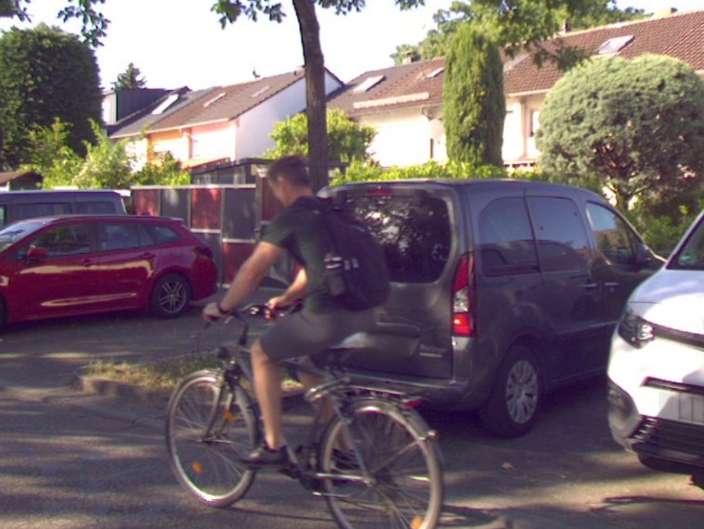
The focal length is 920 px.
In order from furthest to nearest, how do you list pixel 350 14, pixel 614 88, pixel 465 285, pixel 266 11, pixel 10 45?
1. pixel 10 45
2. pixel 614 88
3. pixel 350 14
4. pixel 266 11
5. pixel 465 285

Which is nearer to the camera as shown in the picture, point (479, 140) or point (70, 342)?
point (70, 342)

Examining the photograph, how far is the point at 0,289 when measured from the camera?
11144 mm

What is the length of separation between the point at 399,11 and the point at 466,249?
7988 mm

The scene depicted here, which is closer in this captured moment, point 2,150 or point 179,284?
point 179,284

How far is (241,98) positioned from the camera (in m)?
48.4

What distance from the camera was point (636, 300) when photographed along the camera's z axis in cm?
545

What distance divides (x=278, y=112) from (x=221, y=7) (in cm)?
3567

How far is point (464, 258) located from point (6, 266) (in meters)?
8.66

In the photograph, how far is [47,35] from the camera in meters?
35.3

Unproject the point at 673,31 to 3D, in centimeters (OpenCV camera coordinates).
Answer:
(1101, -778, 3101)

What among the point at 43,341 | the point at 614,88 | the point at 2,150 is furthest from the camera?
the point at 2,150

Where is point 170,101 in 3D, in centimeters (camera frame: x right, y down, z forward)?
(-1131, -990, 5704)

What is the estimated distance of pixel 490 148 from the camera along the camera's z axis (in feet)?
75.7

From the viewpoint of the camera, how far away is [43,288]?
11.5 m

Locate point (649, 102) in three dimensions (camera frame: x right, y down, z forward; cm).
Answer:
(602, -319, 1841)

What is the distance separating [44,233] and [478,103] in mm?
13636

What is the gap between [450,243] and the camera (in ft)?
12.9

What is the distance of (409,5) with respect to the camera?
11330 mm

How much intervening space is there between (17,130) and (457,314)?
31.9 metres

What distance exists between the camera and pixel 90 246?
1206 centimetres

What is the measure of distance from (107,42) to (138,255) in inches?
176

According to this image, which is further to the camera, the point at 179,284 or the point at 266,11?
the point at 179,284
